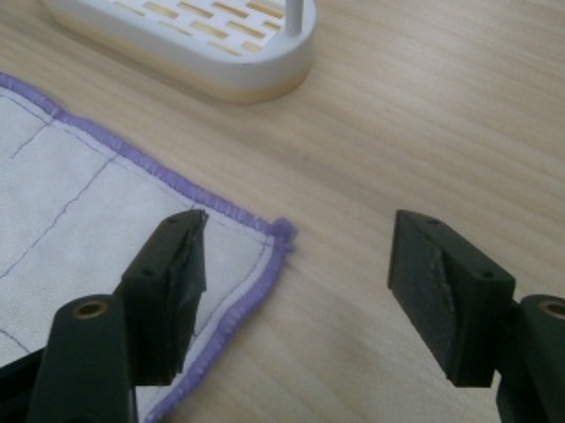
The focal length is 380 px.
The estimated depth of the cloth at (2, 203) from the camera is 0.16 metres.
Seen from the camera, the point at (168, 298) lies at a depth of 0.07 metres.
The camera sees the point at (461, 180) at a depth of 0.17 metres.
Looking through the camera, the point at (444, 69) is about 0.20 metres away.
Checking the point at (184, 319) against the point at (454, 175), the one with less depth is the point at (184, 319).
From the viewpoint of this photo, the point at (371, 175) is 0.17 metres away.
